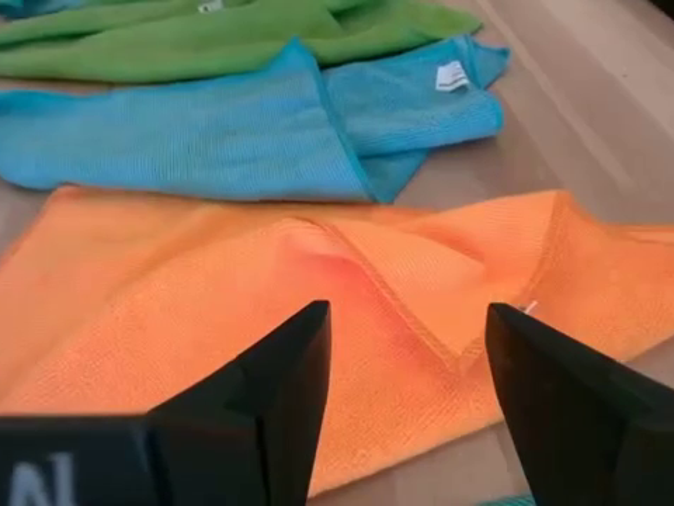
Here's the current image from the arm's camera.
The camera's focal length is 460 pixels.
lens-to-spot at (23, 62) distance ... 14.5 inches
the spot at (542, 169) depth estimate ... 11.0 inches
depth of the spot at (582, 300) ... 7.9 inches
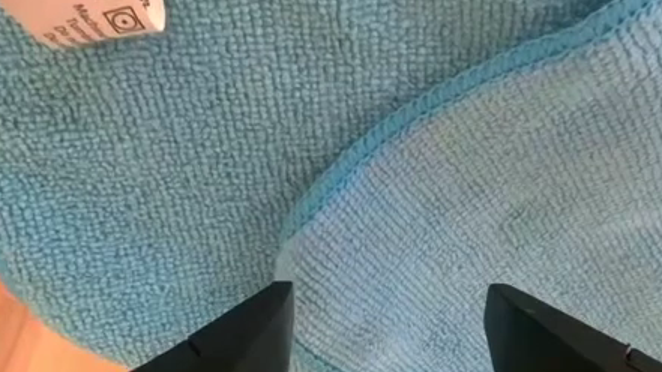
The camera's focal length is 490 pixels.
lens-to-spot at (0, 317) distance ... 5.1 inches
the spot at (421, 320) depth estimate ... 5.2 inches
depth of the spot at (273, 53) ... 3.8 inches
